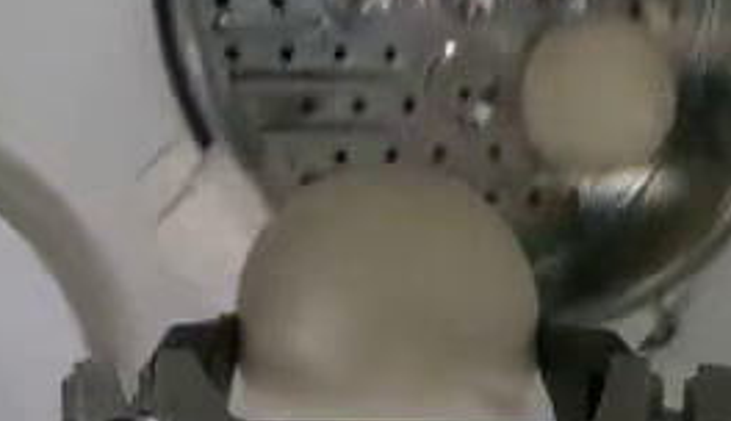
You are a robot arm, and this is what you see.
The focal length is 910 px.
Query: Depth difference? the spot at (145, 134) vs. the spot at (319, 20). Reply in plain English.
Result: Around 0.125 m deeper.
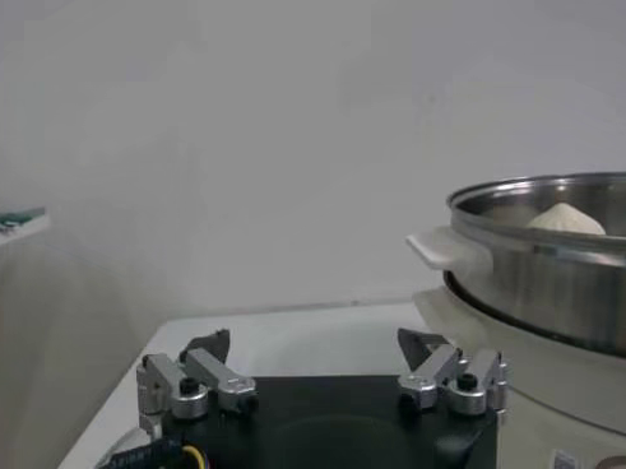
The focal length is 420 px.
Query: Depth difference? the spot at (305, 351) vs. the steamer near (596, 241). Reply in plain English.
Result: Around 0.333 m deeper.
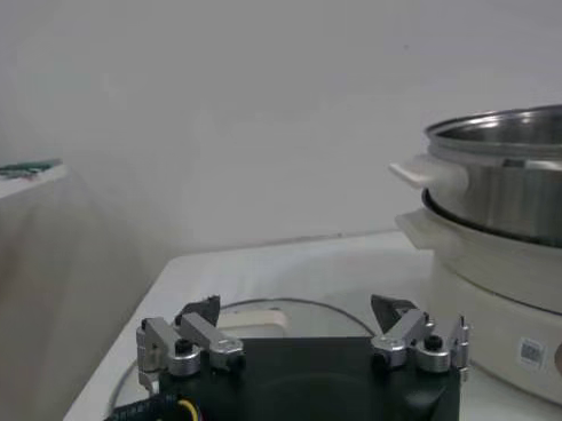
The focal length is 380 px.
Query: Depth difference? the cover near (251, 315) vs. the steamer near (548, 183). Reply in plain English.
Result: Around 0.120 m deeper.
